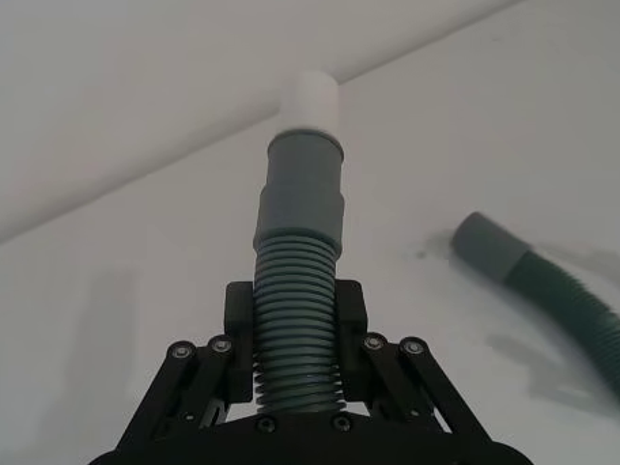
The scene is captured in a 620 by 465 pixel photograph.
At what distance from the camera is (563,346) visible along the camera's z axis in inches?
12.46

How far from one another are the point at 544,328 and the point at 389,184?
0.148 metres

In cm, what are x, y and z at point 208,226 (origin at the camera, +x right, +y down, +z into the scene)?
(-7.3, -0.4, 38.1)

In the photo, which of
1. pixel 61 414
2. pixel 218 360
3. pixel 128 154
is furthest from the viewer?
pixel 128 154

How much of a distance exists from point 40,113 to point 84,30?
63 mm

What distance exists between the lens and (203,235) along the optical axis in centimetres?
37.5

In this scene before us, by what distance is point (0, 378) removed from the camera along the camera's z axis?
302 millimetres

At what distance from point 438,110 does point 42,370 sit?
14.39 inches

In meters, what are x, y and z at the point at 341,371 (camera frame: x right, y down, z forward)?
(0.009, 0.040, 0.154)

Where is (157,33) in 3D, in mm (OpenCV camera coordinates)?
(-104, -136, 360)

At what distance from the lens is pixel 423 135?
447 millimetres

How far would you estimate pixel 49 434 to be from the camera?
0.927ft

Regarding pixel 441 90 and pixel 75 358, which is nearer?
pixel 75 358

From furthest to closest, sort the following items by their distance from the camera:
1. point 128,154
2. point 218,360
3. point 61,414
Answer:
point 128,154 > point 61,414 > point 218,360

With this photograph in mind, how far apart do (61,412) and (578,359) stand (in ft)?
0.964

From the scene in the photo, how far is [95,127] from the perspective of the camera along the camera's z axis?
37.7 cm

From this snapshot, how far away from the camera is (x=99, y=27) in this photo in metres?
0.332

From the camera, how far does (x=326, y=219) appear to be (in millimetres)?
177

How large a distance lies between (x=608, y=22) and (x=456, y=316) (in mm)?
412

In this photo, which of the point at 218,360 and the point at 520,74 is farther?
the point at 520,74

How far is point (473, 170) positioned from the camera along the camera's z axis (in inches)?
16.48

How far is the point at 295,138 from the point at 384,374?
8.7 cm
